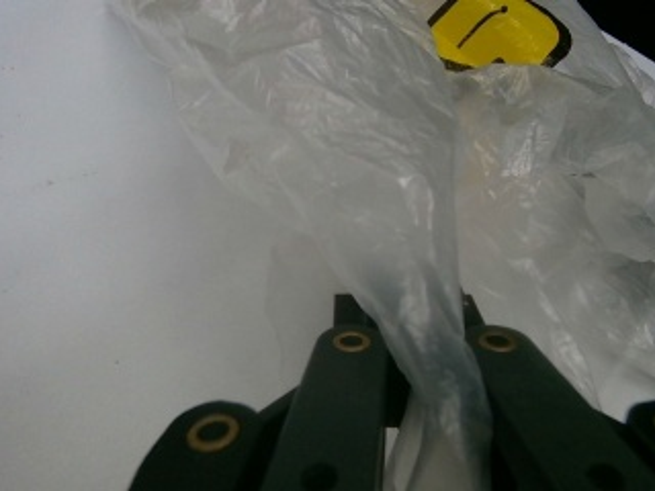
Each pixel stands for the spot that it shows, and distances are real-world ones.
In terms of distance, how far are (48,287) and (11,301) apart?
0.01m

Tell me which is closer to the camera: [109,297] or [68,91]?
[109,297]

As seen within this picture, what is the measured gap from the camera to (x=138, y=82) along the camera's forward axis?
0.810ft

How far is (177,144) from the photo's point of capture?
0.23m

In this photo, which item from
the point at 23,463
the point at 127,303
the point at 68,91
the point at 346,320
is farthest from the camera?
the point at 68,91

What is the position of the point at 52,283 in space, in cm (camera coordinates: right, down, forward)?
(-10.8, 1.5, 17.9)

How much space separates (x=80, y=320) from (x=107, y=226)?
1.72 inches

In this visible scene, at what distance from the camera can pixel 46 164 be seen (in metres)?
0.21

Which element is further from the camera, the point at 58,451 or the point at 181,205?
the point at 181,205

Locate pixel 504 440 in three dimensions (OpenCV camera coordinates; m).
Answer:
(0.024, 0.027, 0.059)

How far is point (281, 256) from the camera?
200 mm

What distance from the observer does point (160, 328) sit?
175 mm

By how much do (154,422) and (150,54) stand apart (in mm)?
203

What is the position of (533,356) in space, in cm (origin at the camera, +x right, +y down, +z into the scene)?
(3.4, 1.8, 7.0)

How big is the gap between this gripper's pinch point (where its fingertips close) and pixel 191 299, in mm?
101

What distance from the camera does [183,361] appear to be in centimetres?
17.0

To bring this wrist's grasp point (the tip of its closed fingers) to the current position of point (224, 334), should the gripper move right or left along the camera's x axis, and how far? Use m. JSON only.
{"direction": "left", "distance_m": 0.057}

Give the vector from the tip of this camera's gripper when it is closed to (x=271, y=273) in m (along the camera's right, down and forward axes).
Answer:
(-0.040, 0.004, 0.082)

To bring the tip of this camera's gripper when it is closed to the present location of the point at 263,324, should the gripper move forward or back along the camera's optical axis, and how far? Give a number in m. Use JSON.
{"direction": "forward", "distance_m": 0.069}

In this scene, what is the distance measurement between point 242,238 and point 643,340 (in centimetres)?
18.6

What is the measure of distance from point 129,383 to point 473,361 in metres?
0.14

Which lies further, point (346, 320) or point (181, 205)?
point (181, 205)

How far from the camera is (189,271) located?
0.625 feet

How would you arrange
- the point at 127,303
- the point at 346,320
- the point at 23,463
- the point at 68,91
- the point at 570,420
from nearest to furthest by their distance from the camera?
the point at 570,420 < the point at 346,320 < the point at 23,463 < the point at 127,303 < the point at 68,91

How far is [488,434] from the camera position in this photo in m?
0.07

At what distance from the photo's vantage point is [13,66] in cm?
24.0
